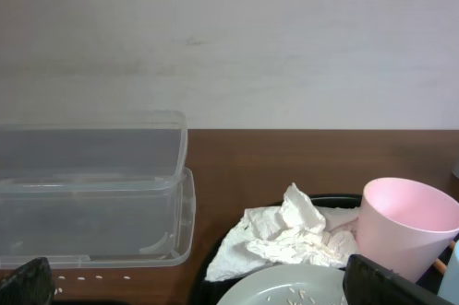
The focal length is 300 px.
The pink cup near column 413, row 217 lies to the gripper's right.
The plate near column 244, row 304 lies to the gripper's right.
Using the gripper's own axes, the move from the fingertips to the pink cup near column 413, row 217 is 0.21 metres right, 0.10 metres down and 0.17 metres forward.
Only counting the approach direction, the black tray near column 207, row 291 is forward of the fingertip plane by 0.13 metres.
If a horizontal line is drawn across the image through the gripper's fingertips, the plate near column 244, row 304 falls below it.
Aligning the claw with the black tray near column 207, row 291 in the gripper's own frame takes 0.01 metres right and 0.15 metres down.
